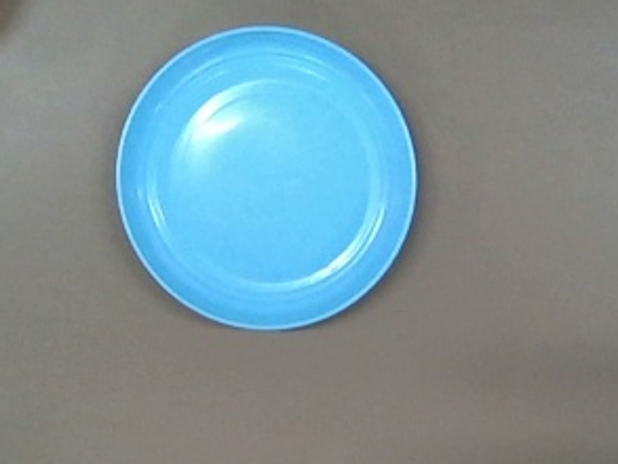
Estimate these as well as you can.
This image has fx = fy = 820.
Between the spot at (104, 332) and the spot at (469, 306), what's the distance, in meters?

0.262 meters or so.

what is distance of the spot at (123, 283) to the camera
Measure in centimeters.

58.4 centimeters.

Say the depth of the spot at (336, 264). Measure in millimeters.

The camera is 571 millimeters from the spot at (336, 264).

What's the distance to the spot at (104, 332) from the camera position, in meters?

0.587 meters or so.

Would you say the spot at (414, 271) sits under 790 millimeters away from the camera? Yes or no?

Yes

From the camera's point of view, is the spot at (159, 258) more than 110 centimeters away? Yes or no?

No

